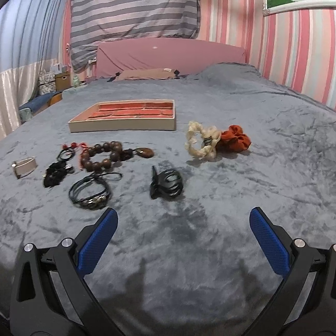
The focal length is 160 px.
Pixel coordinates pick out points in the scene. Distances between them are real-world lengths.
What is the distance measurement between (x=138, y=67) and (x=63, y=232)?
2.069 m

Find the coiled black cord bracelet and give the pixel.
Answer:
[90,193]

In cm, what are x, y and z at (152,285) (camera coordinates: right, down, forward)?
(-1.9, 12.1, 13.2)

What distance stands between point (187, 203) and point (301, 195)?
229mm

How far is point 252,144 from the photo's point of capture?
0.371 metres

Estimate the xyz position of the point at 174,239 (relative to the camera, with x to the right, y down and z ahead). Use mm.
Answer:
(6, 87, 181)

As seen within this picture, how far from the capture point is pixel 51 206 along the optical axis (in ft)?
0.669

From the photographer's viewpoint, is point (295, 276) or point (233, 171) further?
point (233, 171)

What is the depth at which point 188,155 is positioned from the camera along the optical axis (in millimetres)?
331

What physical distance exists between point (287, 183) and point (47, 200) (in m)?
0.451

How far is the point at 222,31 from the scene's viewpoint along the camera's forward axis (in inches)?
58.52

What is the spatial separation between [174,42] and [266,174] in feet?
6.728

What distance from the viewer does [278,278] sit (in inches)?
4.76

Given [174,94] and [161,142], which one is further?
[174,94]

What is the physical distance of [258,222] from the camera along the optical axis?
0.090 metres

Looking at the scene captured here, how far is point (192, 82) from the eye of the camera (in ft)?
4.451

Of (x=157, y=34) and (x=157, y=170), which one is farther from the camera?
(x=157, y=34)

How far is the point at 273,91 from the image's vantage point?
1.969ft
